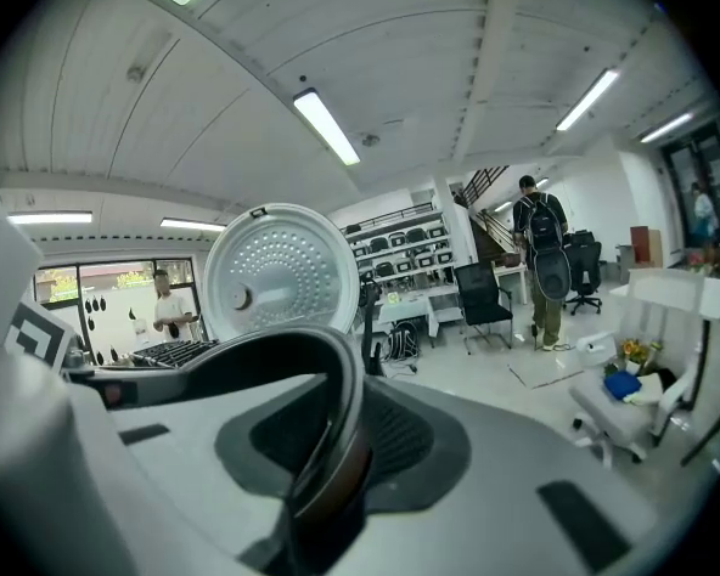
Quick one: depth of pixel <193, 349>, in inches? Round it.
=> 40 in
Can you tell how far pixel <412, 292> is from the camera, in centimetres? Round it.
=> 297 cm
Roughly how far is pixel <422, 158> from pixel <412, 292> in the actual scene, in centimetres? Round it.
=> 235 cm
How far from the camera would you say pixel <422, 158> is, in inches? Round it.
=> 109 in
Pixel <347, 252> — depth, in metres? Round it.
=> 0.27 m
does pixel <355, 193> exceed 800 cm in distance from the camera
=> No
